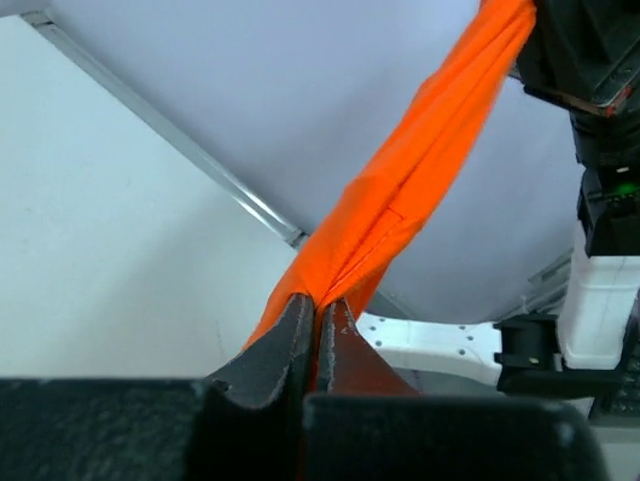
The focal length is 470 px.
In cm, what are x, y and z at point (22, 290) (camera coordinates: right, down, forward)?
(-36.3, 6.1, 59.0)

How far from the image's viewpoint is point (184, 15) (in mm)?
774

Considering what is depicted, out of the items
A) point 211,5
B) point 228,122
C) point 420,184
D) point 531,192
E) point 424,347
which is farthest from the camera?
point 228,122

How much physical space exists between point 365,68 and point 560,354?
18.34 inches

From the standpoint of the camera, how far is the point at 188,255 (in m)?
0.739

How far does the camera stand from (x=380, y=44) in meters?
0.662

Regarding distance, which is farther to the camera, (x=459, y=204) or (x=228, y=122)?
(x=228, y=122)

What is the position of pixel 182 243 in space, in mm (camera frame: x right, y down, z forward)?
(-213, 5, 746)

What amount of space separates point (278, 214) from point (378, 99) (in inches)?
12.06

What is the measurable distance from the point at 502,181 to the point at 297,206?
376 mm

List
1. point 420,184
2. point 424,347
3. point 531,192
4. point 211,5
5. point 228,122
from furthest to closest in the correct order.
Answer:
point 228,122, point 211,5, point 531,192, point 424,347, point 420,184

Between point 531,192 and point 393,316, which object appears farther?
point 393,316

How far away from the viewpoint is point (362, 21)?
0.655 m

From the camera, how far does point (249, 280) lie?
2.520 ft

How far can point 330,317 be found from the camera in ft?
0.388

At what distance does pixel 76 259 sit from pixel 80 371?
15.7 cm

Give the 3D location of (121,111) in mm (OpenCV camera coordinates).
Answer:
(-345, -224, 838)

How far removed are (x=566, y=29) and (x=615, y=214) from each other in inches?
7.03

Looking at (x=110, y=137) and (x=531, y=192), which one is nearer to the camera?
(x=531, y=192)

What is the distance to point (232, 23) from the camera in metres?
0.745

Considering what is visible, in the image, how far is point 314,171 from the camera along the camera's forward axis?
2.738 ft

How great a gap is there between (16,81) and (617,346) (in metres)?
0.912

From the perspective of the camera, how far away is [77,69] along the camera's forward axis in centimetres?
84.3
